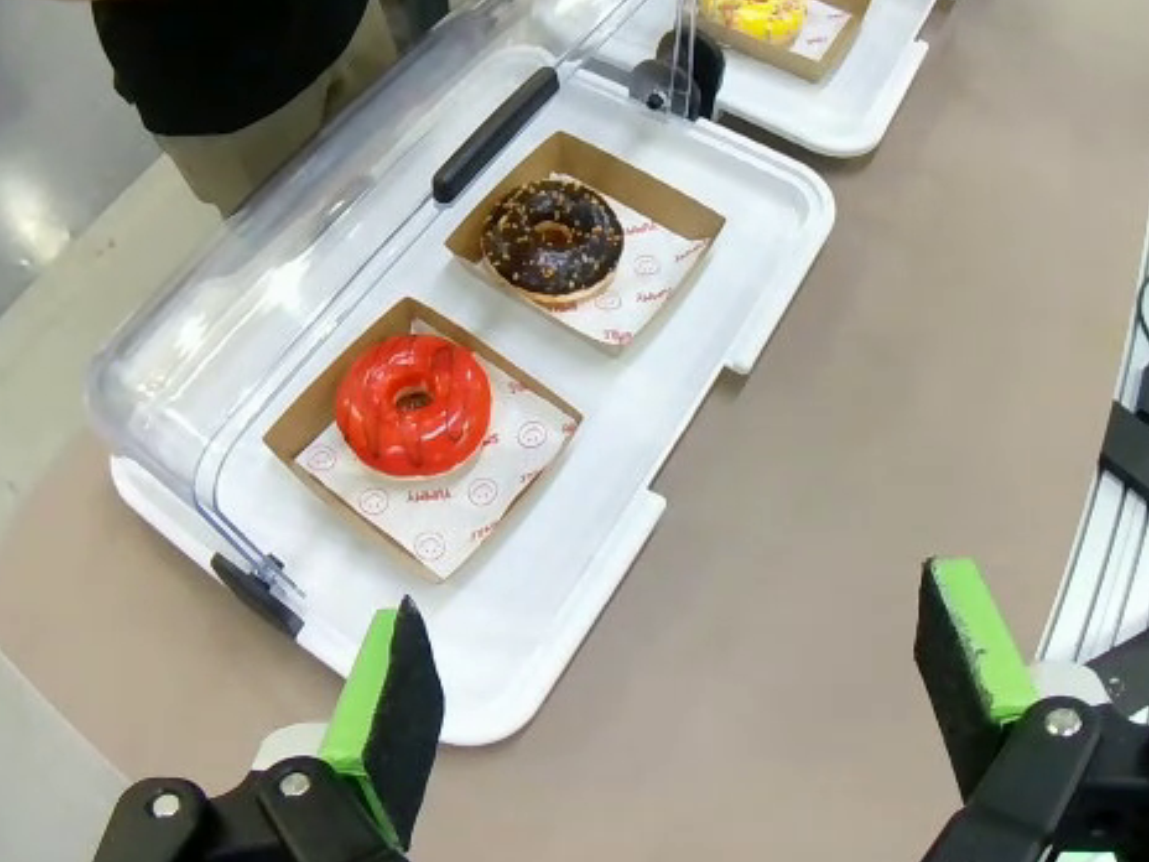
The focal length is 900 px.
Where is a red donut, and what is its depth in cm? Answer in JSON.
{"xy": [414, 395], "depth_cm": 51.8}
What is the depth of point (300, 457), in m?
0.52
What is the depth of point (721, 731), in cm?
45.6
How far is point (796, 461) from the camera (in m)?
0.54
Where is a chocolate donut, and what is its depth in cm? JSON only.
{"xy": [553, 239], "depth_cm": 58.5}
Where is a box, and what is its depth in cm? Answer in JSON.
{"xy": [679, 229], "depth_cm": 61.9}
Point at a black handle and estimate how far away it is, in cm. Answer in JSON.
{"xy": [541, 85], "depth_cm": 42.1}
